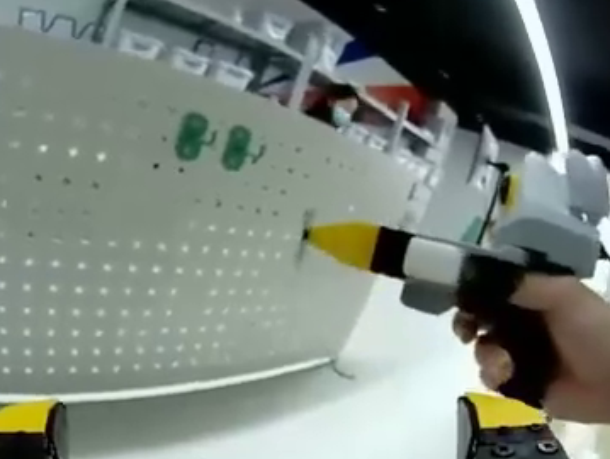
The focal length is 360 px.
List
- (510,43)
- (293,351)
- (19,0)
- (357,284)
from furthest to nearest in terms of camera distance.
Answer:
1. (510,43)
2. (19,0)
3. (357,284)
4. (293,351)

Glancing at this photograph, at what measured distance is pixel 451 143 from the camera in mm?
5201

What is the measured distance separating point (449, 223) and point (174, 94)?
204.45 inches

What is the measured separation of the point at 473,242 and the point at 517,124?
3.697 m

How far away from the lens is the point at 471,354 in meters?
0.882

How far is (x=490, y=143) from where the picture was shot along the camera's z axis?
203.1 cm

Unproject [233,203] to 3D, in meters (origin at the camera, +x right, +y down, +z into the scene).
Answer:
(-0.074, -0.028, 0.371)

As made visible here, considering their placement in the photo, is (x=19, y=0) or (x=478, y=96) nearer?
(x=19, y=0)

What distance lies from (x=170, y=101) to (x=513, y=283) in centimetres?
29.1

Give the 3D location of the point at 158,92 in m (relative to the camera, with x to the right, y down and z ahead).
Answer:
(-0.122, -0.118, 0.275)

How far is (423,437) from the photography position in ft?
1.598

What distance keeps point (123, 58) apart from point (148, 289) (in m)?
0.226

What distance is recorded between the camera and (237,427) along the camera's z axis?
1.308 feet

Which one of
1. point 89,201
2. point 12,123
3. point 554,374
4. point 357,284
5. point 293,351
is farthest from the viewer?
point 357,284

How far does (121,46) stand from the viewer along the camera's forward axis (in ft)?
5.644

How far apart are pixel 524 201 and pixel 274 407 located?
1.388 ft

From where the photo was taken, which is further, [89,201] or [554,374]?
[89,201]

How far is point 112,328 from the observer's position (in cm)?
32.7

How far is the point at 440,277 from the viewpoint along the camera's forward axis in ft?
0.582

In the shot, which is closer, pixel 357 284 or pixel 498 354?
pixel 498 354

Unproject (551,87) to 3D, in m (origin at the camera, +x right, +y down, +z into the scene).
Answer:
(2.497, -1.382, 2.772)

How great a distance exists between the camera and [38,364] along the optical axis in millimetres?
278

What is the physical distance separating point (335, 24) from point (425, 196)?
2664 millimetres
